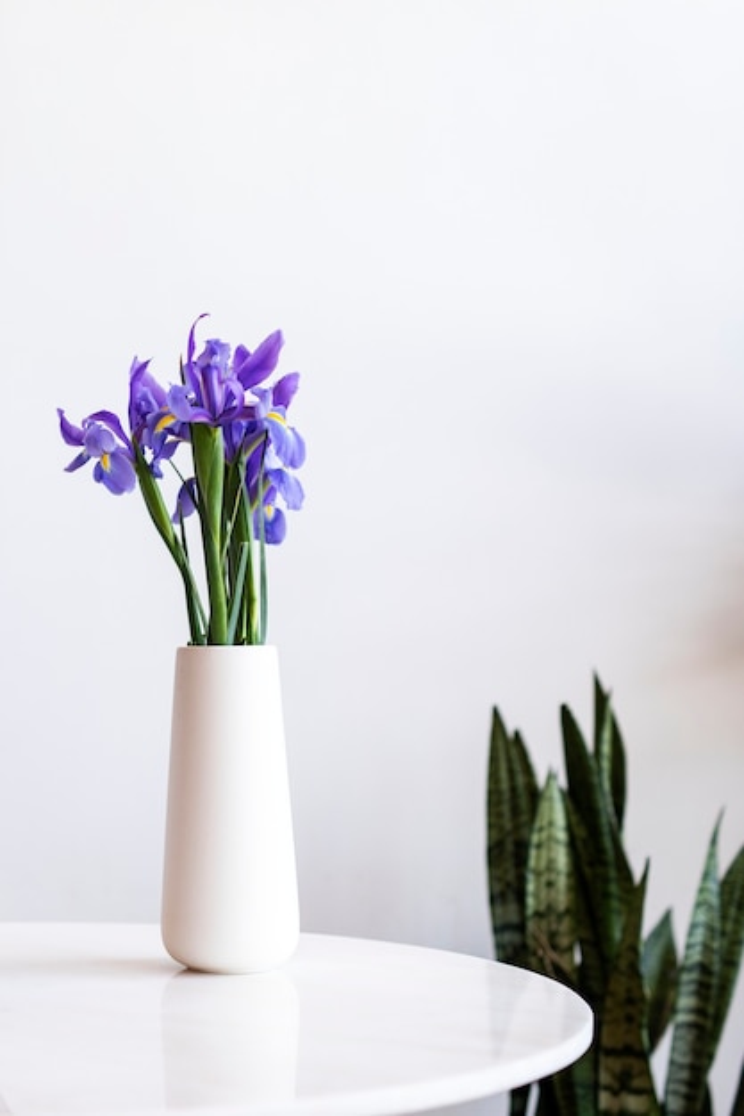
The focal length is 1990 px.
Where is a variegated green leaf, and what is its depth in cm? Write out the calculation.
Pixel: (698, 995)
Edge pixels: (684, 1113), (716, 828)
Size in the image = √((716 - 684)² + (1113 - 828)²) = 287 px
Physical size ≈ 25.8 cm
Distance from the camera = focal length · physical size / size in the image = 1990 · 25.8 / 287 = 178.9 cm
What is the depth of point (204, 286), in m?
2.097
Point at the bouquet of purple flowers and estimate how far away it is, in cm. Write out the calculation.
Pixel: (213, 475)
Edge pixels: (198, 318), (238, 642)
Size in the image = √((238 - 198)² + (642 - 318)²) = 326 px
Physical size ≈ 25.5 cm
Distance from the camera = focal length · physical size / size in the image = 1990 · 25.5 / 326 = 155.7 cm
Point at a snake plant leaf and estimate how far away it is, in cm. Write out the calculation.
Pixel: (600, 838)
Edge pixels: (566, 706), (611, 961)
Size in the image = √((611 - 566)² + (961 - 706)²) = 259 px
Physical size ≈ 24.1 cm
Distance from the camera = focal length · physical size / size in the image = 1990 · 24.1 / 259 = 185.2 cm
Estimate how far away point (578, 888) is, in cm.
184.9
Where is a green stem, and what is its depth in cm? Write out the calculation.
Pixel: (211, 521)
Edge pixels: (204, 423), (220, 642)
Size in the image = √((220 - 204)² + (642 - 423)²) = 220 px
Physical size ≈ 17.1 cm
Distance from the camera = focal length · physical size / size in the image = 1990 · 17.1 / 220 = 154.7 cm
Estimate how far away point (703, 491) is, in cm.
217.8
